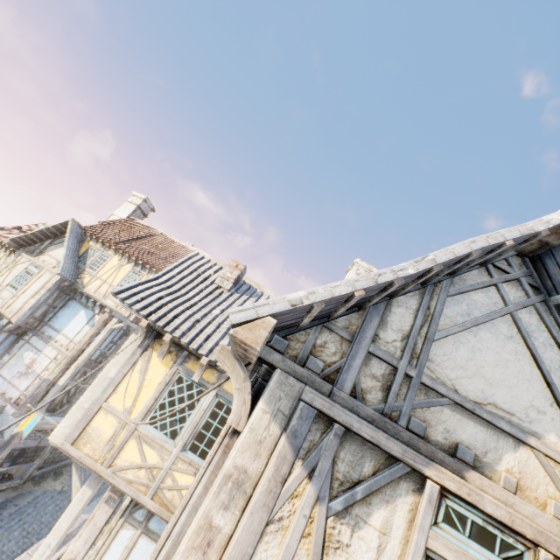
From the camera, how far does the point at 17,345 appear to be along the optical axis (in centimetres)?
1475

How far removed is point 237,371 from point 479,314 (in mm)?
2767

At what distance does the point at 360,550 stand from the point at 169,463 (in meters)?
5.11

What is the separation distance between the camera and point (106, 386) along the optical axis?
6.29 meters

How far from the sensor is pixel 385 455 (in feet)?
7.89

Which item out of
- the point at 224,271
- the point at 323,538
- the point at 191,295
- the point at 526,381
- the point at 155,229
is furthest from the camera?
the point at 155,229

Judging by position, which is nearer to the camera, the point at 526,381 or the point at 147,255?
the point at 526,381

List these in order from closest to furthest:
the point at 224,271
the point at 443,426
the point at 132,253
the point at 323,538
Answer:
the point at 323,538 < the point at 443,426 < the point at 224,271 < the point at 132,253

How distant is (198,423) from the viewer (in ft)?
20.6

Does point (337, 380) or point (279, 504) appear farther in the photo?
point (337, 380)

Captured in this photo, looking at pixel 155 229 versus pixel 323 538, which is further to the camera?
pixel 155 229

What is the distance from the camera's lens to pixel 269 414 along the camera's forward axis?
7.89 ft

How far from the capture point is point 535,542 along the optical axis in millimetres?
2264

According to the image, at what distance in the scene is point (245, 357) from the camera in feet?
8.30

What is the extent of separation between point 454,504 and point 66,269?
60.4 feet

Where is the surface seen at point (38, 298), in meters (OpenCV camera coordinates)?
(-12.69, 0.99, 14.69)

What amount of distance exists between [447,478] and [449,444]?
34 cm

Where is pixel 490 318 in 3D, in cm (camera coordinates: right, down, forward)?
(236, 43, 314)

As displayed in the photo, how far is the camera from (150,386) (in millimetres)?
6438

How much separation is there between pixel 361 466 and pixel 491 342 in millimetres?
1988

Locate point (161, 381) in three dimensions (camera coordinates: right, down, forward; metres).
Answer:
(-2.76, 2.35, 6.51)

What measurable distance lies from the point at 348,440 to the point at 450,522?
1.00 metres

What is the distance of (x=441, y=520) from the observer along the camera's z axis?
7.47ft
